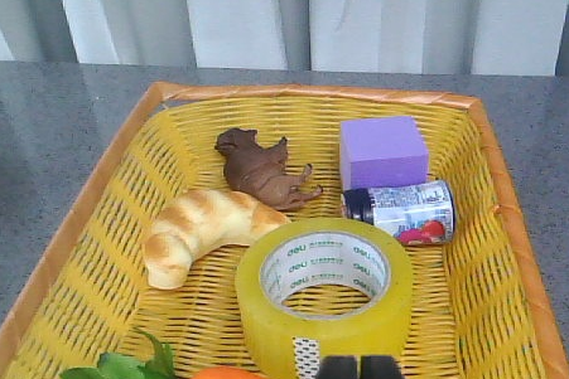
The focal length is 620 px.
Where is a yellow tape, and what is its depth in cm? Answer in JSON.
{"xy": [308, 252], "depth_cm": 41.9}
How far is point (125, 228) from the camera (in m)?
0.426
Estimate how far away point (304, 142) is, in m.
0.538
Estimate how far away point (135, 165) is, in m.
0.457
